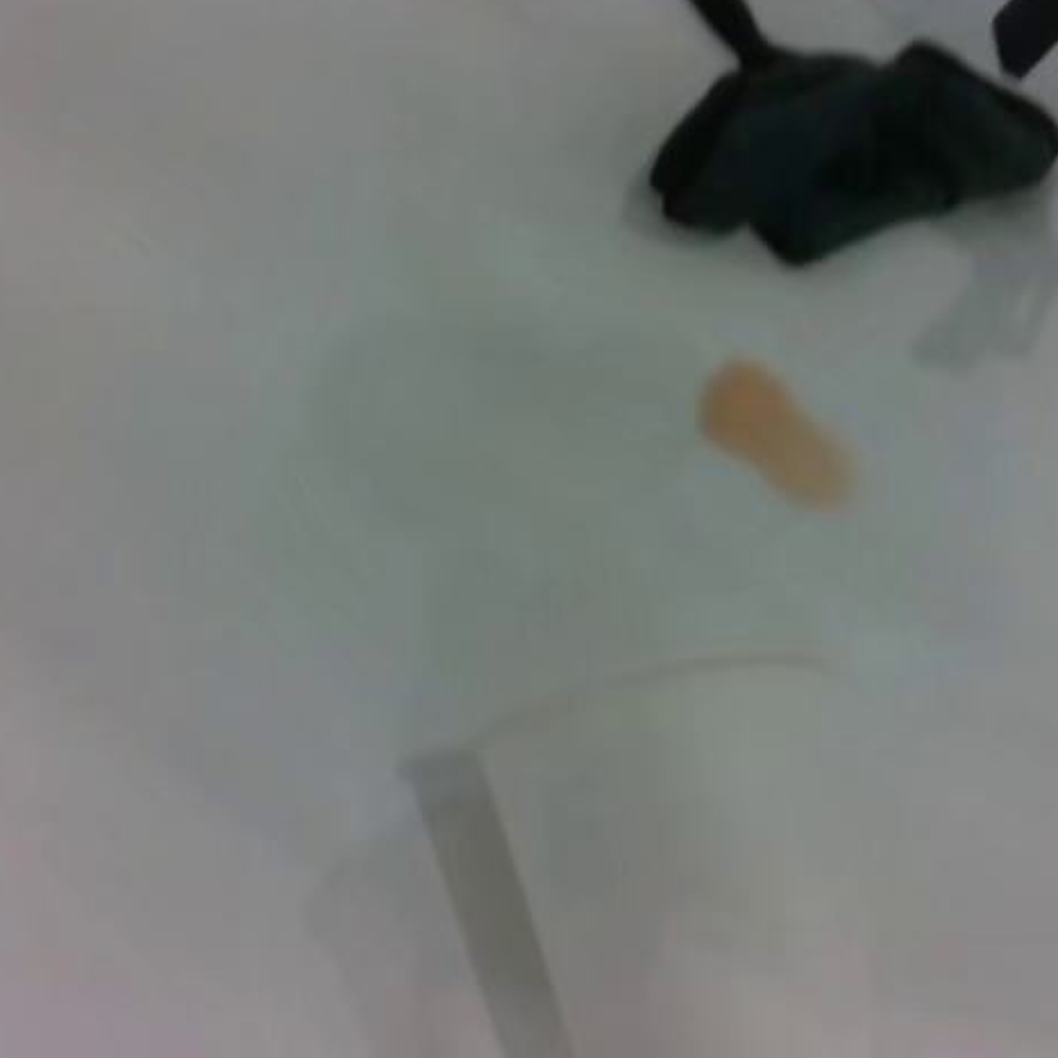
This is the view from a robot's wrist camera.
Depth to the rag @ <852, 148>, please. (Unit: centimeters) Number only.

40.3

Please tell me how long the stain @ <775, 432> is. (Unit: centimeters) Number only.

4.8

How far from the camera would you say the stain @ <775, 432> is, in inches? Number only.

14.6

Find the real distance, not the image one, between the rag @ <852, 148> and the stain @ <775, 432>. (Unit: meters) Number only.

0.094

